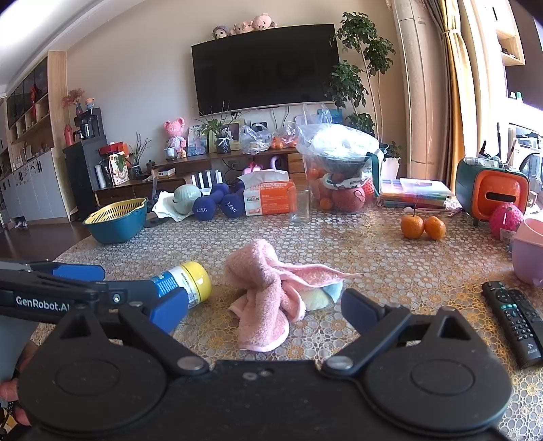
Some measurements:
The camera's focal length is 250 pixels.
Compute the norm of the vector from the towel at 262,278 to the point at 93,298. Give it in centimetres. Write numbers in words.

twenty centimetres

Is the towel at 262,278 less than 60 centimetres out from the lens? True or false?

true

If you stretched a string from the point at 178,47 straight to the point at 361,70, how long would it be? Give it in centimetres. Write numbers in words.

one hundred sixty centimetres

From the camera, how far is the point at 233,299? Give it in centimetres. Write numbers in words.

thirty-six centimetres

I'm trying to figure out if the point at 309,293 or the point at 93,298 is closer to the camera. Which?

the point at 93,298

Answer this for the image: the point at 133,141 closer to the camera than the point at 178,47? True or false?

false

